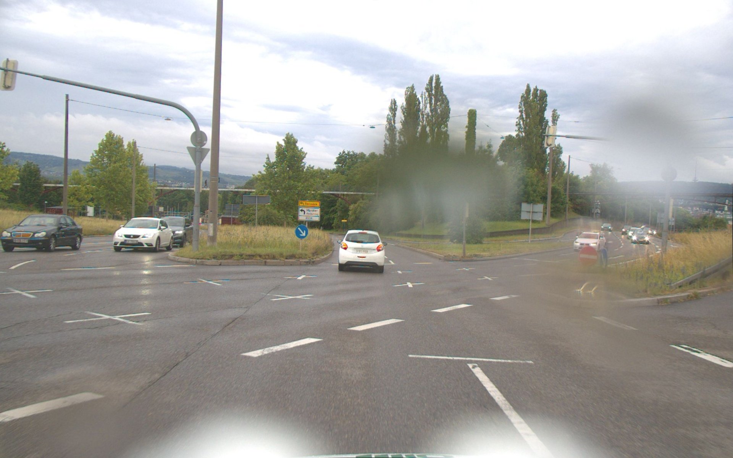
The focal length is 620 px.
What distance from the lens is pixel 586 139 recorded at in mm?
28629

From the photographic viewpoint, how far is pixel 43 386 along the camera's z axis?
571 centimetres

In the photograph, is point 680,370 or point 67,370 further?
point 680,370

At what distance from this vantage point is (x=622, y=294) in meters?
14.0

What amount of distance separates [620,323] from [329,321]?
5295 mm

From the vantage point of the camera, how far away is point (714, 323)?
36.6 ft

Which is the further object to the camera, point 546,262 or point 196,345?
point 546,262

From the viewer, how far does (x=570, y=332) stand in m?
9.91

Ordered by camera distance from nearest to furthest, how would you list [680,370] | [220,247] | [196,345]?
[680,370], [196,345], [220,247]

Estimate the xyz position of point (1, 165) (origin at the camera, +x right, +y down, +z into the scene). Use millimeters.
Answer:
(-27542, -4229, 45740)

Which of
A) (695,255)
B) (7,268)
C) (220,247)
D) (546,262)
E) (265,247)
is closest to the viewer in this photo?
(7,268)

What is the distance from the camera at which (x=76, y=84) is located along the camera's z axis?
21.4 metres

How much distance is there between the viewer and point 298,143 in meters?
66.2

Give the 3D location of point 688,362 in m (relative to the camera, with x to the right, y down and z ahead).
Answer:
(3.96, 1.64, 7.73)

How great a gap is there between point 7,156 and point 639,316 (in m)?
47.9

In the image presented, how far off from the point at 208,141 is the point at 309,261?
5.93 metres

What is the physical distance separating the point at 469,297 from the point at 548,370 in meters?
8.11

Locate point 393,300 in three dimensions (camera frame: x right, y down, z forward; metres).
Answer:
(0.48, 1.61, 13.97)

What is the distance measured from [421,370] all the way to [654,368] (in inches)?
112

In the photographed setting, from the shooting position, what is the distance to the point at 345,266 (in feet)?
71.7

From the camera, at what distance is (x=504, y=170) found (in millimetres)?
79338

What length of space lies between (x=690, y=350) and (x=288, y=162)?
193 ft
